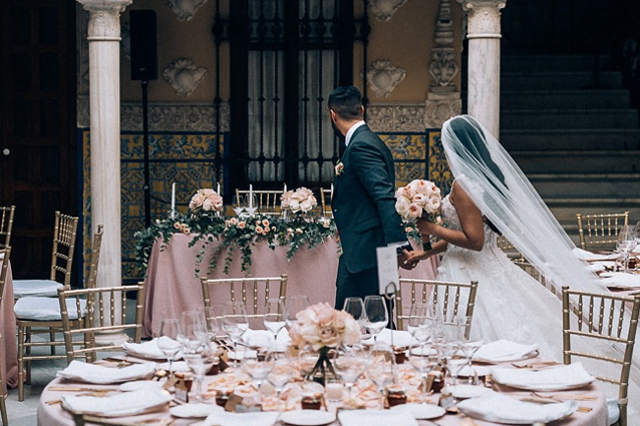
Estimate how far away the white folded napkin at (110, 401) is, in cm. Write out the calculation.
Edge pixels: (64, 408), (172, 397)
True size ~ 33.8 cm
Size in the image = sqrt((172 - 64)**2 + (408 - 397)**2) = 109 px
Focal length ~ 1050 px
Depth = focal length * true size / size in the image = 1050 * 33.8 / 109 = 325.6 cm
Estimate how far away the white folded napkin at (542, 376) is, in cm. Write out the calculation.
Edge pixels: (494, 381), (593, 376)
True size ~ 33.8 cm
Size in the image = sqrt((593 - 494)**2 + (381 - 376)**2) = 99 px
Depth = focal length * true size / size in the image = 1050 * 33.8 / 99 = 358.5 cm
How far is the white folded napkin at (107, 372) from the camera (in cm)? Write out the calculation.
Edge pixels: (60, 372), (153, 374)
True size ~ 32.7 cm
Size in the image = sqrt((153 - 60)**2 + (374 - 372)**2) = 93 px
Depth = focal length * true size / size in the image = 1050 * 32.7 / 93 = 369.2 cm
